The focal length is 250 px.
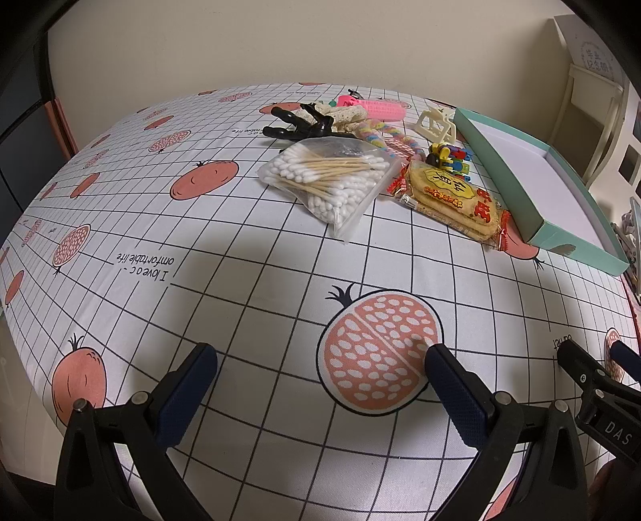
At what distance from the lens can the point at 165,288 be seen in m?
0.136

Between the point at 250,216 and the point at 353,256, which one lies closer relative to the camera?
the point at 353,256

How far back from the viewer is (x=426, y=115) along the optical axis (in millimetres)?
244

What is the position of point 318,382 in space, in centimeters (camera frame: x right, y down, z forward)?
(0.0, 5.0, 10.8)

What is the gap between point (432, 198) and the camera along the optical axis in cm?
15.7

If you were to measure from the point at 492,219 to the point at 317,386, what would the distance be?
0.156 metres

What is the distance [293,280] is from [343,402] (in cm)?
7.1

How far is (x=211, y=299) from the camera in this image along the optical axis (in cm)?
13.2

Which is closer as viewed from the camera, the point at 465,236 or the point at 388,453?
the point at 388,453

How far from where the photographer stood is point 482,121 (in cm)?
29.5

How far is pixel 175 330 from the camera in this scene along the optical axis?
0.396 ft

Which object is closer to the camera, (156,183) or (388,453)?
(388,453)

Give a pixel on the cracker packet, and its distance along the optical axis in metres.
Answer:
(453, 196), 0.149 metres

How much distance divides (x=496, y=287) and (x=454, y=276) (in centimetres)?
3.5

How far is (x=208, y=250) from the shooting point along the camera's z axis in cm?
15.3

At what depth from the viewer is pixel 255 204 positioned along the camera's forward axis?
17.8cm

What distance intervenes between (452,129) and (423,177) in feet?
0.506

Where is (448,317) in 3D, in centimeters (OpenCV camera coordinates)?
(7.3, 2.4, 12.5)
